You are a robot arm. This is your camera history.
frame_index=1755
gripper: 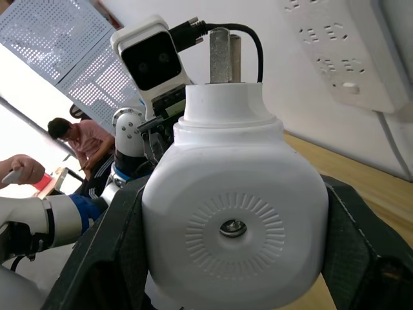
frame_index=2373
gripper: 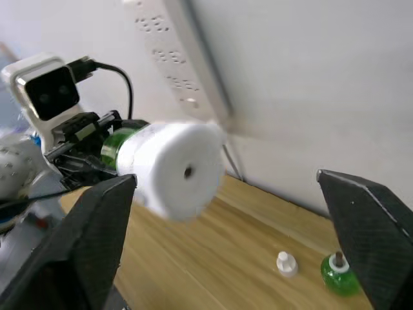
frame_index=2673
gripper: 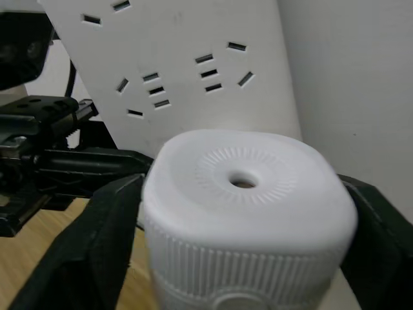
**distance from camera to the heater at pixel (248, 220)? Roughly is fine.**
Roughly 6 cm.

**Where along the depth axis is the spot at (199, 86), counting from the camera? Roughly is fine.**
10 cm from the camera.

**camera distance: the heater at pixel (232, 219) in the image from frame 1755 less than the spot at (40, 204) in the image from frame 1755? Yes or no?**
Yes

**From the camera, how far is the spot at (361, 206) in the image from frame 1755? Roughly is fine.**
It's about 7 cm away.

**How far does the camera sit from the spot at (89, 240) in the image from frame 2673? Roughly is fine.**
6 cm.

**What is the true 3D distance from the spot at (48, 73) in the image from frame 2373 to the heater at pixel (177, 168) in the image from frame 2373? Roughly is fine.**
15 cm or so.

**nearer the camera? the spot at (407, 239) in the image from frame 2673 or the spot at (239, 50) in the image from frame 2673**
The spot at (407, 239) in the image from frame 2673.

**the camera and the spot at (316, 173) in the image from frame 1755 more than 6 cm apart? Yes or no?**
Yes

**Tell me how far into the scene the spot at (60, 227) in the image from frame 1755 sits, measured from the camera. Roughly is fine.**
Close to 32 cm.

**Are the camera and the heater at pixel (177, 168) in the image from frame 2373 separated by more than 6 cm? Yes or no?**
Yes

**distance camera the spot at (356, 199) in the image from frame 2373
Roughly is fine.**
It's 8 cm away.

